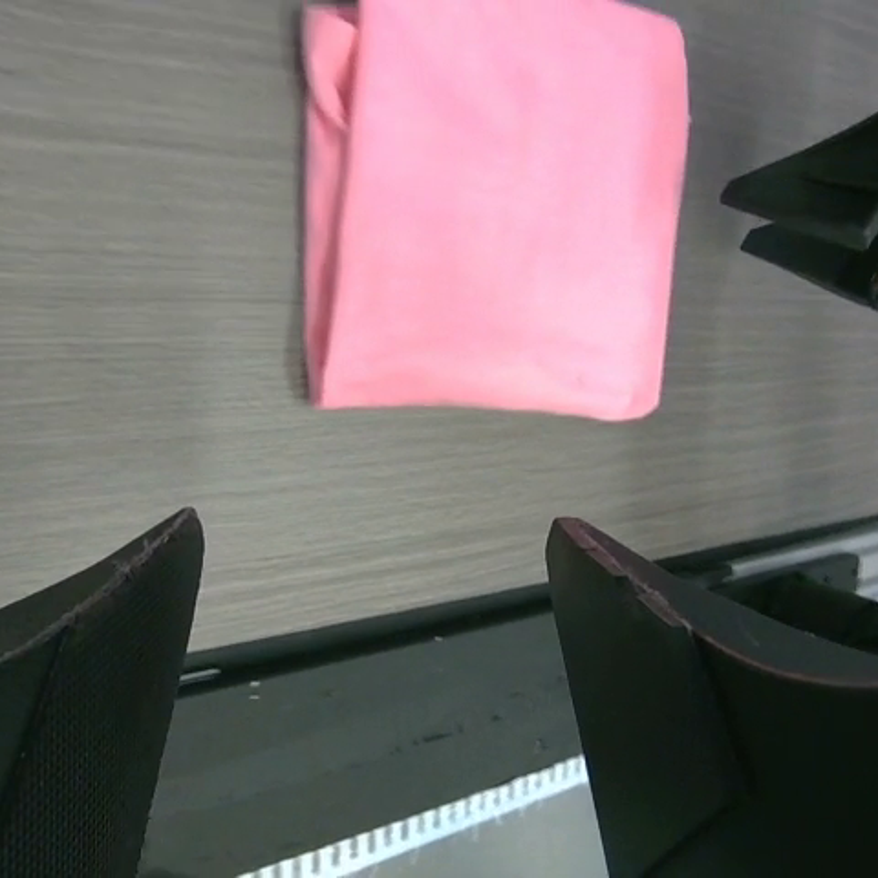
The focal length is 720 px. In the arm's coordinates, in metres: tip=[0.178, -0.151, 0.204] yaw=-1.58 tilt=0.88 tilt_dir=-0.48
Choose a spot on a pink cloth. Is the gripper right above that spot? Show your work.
Pink cloth: at (498, 141)
Where the gripper would land: (172, 437)
Gap right in the picture ≈ 0.157 m
Gap up in the picture ≈ 0.142 m
Picture right, in the arm's axes = (cos(yaw), sin(yaw)) = (cos(-1.58), sin(-1.58)) = (-0.009, -1.000)
Picture up, in the arm's axes = (-sin(yaw), cos(yaw)) = (1.000, -0.009)
Move = gap right × picture right + gap up × picture up = 0.157 × (-0.009, -1.000) + 0.142 × (1.000, -0.009) = (0.141, -0.158) m
Goal = tip + move = (0.178, -0.151) + (0.141, -0.158) = (0.319, -0.309) m
Length of the move = √(0.141² + (-0.158)²) = 0.212 m
Lined up (within 0.02 m)? 0.212 ≥ 0.02, so no
